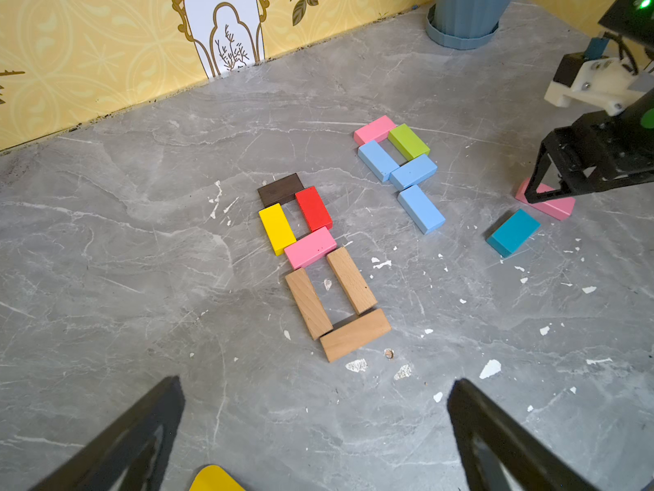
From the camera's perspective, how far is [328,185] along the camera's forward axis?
39.3 cm

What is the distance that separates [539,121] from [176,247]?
566 millimetres

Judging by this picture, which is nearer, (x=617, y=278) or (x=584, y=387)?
(x=584, y=387)

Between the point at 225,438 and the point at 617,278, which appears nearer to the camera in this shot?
the point at 225,438

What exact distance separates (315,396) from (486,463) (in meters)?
0.223

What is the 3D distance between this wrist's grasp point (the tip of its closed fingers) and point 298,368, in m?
0.212

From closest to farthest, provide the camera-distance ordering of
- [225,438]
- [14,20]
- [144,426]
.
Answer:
[144,426]
[225,438]
[14,20]

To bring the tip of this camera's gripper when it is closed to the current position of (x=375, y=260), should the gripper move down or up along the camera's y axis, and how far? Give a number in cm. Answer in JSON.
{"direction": "up", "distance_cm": 3.0}

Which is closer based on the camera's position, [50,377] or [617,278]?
[50,377]

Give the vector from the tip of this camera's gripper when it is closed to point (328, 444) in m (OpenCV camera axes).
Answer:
(0.006, 0.130, 0.171)

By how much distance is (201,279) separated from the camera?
0.332 metres

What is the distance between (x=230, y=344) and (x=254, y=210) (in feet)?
0.542

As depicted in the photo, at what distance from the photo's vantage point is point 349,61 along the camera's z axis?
0.509 m

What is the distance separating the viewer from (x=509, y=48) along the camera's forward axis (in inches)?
20.54

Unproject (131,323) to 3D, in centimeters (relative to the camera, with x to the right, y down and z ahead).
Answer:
(-22.9, 8.5, 30.9)

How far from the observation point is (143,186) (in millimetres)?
387

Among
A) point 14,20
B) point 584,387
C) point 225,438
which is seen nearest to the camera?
point 225,438

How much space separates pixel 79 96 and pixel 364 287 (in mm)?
550

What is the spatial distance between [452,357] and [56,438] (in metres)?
0.408

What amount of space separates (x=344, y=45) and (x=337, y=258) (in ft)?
1.410

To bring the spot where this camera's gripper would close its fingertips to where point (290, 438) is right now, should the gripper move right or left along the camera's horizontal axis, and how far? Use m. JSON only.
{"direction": "left", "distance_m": 0.030}

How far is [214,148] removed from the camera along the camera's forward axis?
418mm

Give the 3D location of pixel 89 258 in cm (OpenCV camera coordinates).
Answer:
(-31.1, 1.6, 34.0)

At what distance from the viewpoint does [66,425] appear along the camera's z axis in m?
0.268

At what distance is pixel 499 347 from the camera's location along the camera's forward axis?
30.6 cm

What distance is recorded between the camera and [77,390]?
0.280 m

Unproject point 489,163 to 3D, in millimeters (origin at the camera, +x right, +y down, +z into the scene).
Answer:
(233, -112, 408)
